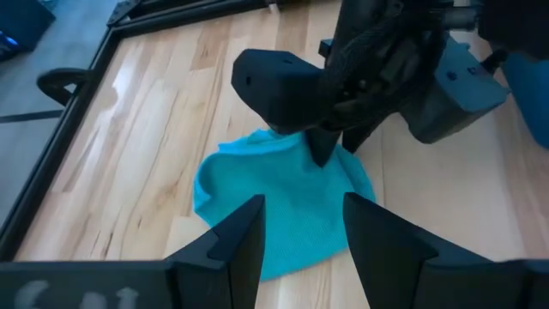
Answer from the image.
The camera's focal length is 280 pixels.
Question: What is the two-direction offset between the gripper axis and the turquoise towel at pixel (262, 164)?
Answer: left: 2.5 centimetres; down: 4.0 centimetres

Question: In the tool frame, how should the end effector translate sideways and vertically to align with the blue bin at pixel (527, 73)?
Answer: right: 19.1 centimetres; up: 4.3 centimetres

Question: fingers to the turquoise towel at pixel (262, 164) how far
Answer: 15.4 centimetres

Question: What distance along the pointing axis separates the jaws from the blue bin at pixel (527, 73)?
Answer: 13.6 centimetres

